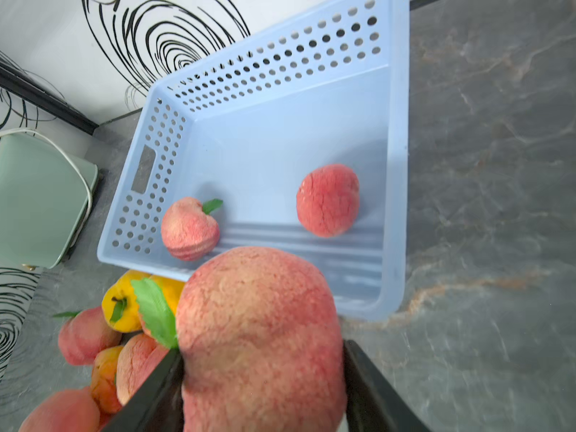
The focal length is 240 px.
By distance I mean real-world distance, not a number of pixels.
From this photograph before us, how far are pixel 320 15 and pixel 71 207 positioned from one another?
553 millimetres

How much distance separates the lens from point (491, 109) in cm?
22.3

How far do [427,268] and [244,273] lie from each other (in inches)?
7.11

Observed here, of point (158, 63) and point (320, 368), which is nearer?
point (320, 368)

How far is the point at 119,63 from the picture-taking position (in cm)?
46.2

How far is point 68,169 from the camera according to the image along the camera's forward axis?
0.44 m

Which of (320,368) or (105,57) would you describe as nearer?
(320,368)

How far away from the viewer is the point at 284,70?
29.6 cm

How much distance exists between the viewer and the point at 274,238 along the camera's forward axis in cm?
27.3

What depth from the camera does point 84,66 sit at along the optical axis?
1.577 feet

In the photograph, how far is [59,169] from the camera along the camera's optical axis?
0.43 meters

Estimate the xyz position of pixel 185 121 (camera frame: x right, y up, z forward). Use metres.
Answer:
(-0.174, 0.147, 0.388)

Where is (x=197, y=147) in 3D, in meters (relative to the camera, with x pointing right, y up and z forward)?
(-0.151, 0.105, 0.383)

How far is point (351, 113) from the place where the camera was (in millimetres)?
276

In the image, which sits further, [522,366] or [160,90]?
[160,90]

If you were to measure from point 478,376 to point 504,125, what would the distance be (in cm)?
18.1

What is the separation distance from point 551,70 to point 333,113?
172 mm
